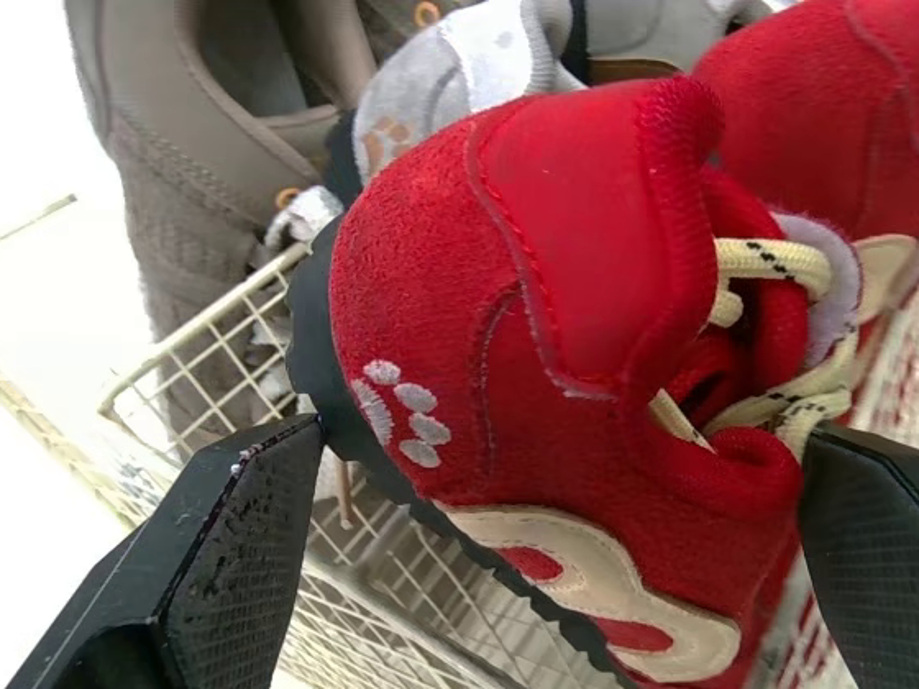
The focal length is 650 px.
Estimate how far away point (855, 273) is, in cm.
9.0
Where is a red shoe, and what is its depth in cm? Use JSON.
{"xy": [575, 319], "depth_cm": 6.8}
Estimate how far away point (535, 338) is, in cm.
7.1
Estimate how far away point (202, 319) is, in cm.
17.7
